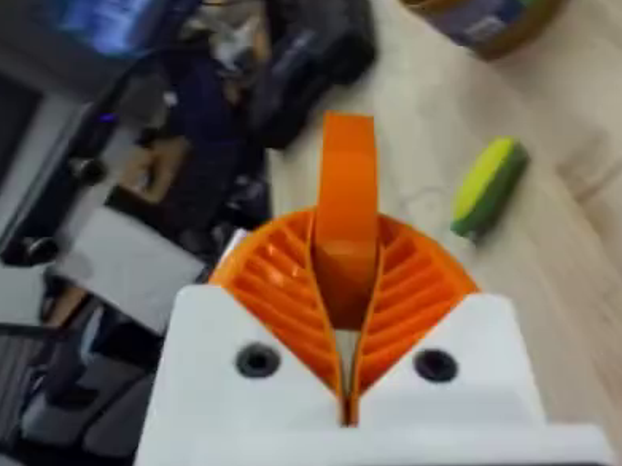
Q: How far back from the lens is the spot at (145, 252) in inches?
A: ~15.9 inches
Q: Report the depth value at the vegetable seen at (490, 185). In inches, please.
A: ~18.6 inches
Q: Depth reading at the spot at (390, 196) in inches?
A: ~25.2 inches
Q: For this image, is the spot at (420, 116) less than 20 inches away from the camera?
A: no
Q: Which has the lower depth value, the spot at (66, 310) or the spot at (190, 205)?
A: the spot at (190, 205)
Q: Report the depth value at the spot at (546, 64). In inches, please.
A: ~20.9 inches
